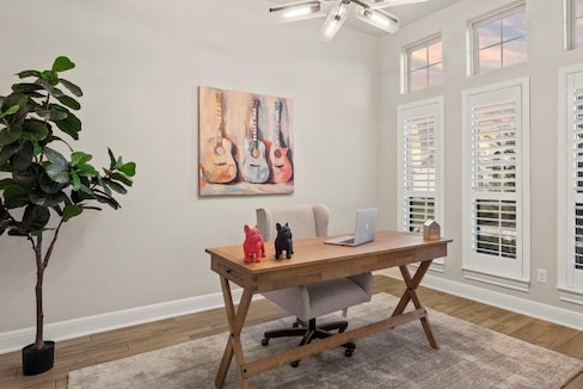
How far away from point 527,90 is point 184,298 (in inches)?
145

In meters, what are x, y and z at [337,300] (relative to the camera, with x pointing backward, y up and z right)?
(-2.47, -0.69, 0.31)

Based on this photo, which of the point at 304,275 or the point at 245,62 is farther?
the point at 245,62

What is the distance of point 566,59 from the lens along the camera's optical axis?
2.96 meters

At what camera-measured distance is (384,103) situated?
15.8 ft

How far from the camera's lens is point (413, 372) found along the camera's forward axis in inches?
92.2

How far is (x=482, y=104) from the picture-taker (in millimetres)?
3626

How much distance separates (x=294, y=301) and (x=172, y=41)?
2.54 meters

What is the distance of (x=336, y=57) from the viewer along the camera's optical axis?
4.46 metres

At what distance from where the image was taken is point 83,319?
3130mm

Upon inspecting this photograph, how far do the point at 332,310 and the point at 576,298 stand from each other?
217 centimetres

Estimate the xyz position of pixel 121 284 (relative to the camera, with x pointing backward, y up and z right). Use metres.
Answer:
(-3.28, -0.75, -1.41)

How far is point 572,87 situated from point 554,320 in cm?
198

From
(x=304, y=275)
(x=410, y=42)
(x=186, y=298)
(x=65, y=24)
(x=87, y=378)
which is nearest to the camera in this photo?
(x=304, y=275)

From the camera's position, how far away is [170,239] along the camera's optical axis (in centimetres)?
348

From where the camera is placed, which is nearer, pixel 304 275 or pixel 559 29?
pixel 304 275

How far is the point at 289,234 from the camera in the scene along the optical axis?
2.10m

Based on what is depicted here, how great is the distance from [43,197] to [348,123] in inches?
129

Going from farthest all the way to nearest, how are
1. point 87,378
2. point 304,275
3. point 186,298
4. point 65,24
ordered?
point 186,298 > point 65,24 > point 87,378 > point 304,275

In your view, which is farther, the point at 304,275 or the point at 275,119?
the point at 275,119

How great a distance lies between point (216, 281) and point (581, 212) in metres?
3.28

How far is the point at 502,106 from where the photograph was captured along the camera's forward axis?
136 inches

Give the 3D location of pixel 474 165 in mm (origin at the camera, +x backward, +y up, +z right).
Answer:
(-3732, 305, 1900)
